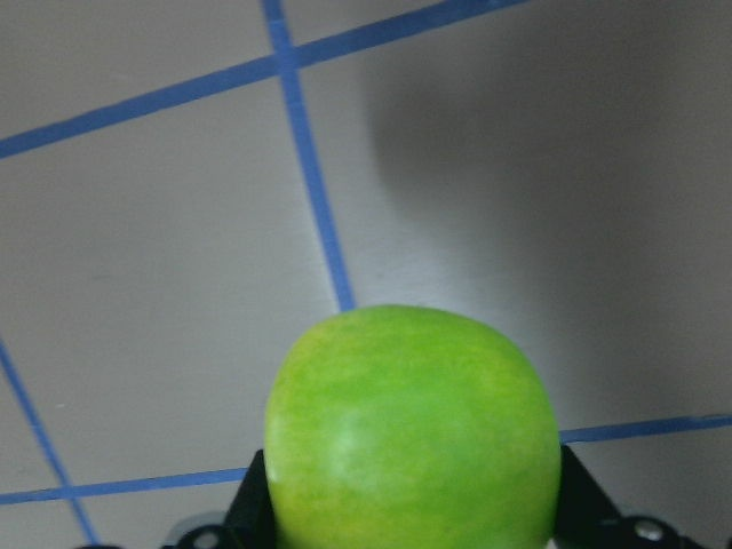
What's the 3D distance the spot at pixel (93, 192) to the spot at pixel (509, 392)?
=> 25.6 centimetres
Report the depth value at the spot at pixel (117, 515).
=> 36.4 centimetres
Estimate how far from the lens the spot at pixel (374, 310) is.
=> 14.0 centimetres
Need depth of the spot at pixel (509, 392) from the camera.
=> 12.2 centimetres
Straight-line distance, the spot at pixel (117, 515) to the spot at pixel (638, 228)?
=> 37.7 centimetres
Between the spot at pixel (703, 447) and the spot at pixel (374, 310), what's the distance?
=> 28.5 centimetres
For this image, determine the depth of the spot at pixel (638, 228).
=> 27.5 centimetres
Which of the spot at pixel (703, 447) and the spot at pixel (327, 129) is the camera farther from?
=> the spot at pixel (703, 447)
